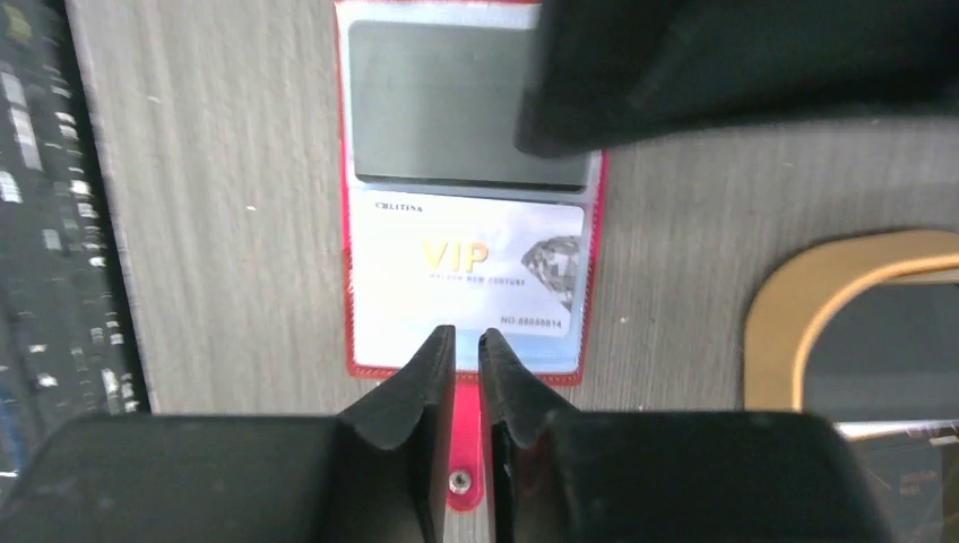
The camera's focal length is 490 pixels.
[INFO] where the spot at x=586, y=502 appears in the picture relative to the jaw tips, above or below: below
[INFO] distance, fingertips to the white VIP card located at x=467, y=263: 5.1 centimeters
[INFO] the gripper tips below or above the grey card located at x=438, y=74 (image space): below
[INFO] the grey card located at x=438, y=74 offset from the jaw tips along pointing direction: 7.8 centimeters
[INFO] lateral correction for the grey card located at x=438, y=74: 0.9 centimeters to the left
